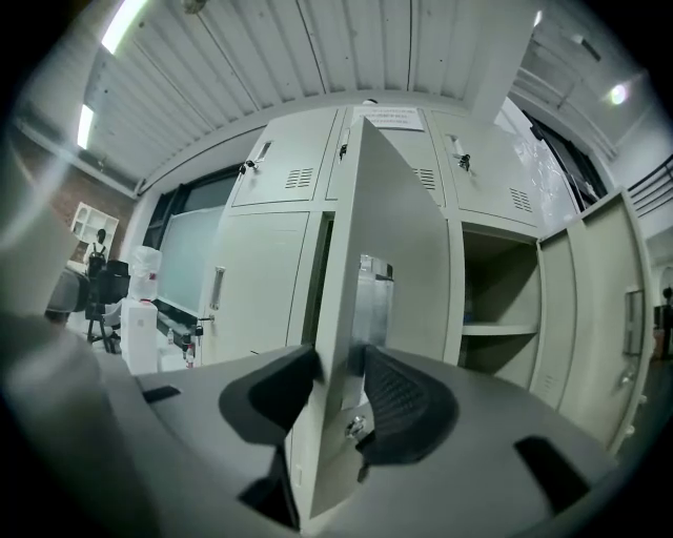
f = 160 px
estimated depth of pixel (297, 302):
29.9 centimeters
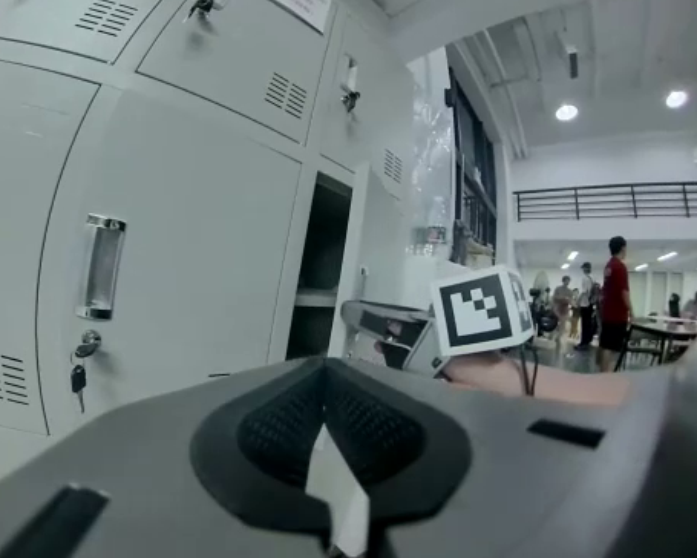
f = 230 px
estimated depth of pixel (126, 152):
15.9 centimeters
